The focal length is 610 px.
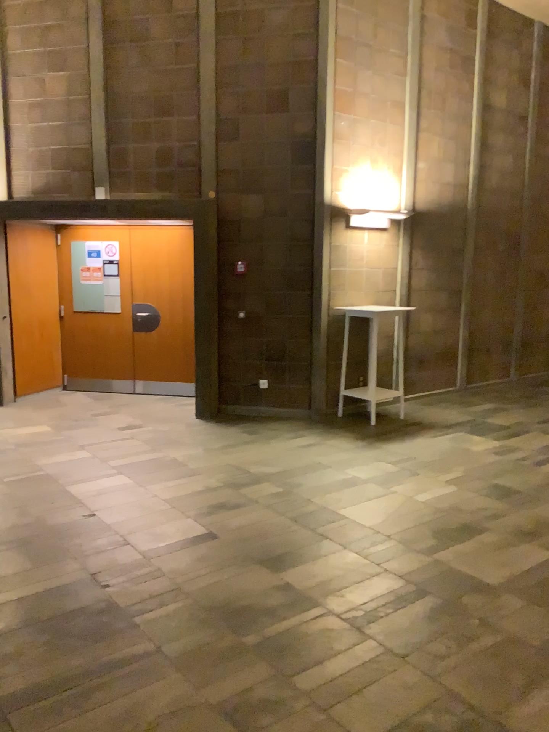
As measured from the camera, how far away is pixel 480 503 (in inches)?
158

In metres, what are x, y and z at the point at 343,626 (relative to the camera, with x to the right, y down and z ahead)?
(0.30, 1.16, 2.62)

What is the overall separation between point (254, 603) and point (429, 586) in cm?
87

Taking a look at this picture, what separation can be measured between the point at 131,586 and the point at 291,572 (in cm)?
79

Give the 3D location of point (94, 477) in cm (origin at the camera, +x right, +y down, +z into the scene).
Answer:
(-131, 88, 444)

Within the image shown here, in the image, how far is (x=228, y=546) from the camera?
3365 mm

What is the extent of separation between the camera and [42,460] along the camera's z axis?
4.81 metres

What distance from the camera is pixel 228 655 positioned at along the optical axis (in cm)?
241

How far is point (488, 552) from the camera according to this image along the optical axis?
3.33 meters

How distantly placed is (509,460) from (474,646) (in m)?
2.62

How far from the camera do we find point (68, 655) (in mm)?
2398

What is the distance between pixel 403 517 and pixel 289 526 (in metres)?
0.73

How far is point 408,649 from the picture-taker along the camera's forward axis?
247cm

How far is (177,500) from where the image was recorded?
4020mm

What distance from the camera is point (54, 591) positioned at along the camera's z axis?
2850 millimetres

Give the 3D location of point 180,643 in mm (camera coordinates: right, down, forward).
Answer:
(-381, 1168, 2480)
